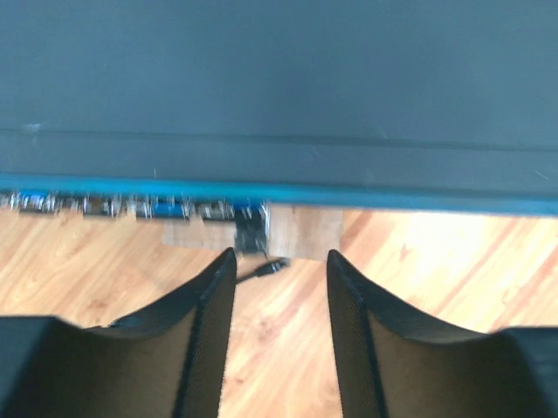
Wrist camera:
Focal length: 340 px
1. Distance of the spot at pixel column 414, row 147 from camera < 0.045 metres? Answer yes or no.
no
2. Depth estimate for the small dark plug at pixel column 249, row 235, please. Use meters.
0.128
3. Could you estimate how far the spot at pixel column 175, row 38 is from the camera? Use meters.
0.120
4. how far away is the spot at pixel column 416, row 23 from the camera in this shot
Use meters.
0.113
5. In this picture, how far from the camera is the spot at pixel column 461, row 55? Use meters.
0.111
